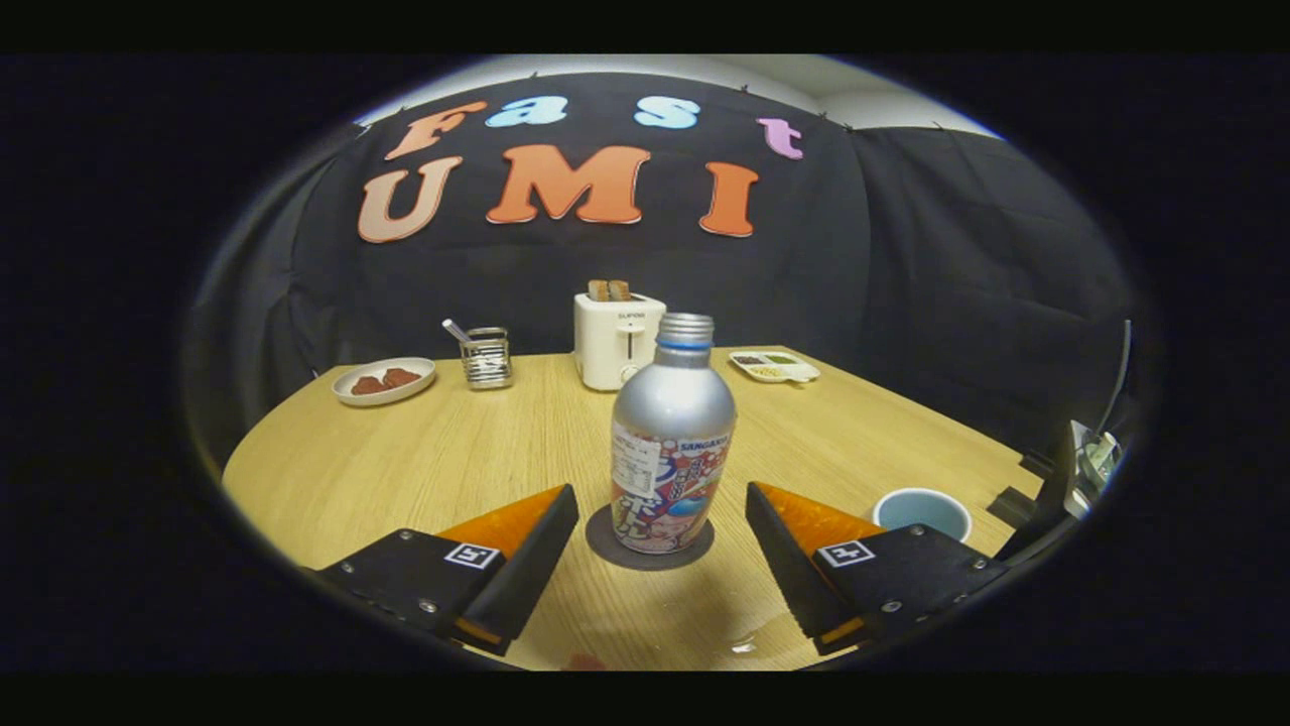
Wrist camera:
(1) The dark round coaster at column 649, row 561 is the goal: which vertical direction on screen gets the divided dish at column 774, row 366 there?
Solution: down
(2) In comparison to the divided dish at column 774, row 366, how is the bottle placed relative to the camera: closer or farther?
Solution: closer
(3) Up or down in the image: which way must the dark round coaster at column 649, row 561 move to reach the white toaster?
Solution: up
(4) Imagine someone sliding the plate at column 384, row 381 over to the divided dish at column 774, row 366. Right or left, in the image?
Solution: right
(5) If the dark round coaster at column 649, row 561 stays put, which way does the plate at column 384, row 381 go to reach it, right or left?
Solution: right
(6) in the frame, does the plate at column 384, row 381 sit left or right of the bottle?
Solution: left
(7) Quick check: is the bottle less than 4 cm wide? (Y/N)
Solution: N
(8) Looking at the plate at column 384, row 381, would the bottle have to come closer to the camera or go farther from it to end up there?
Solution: farther
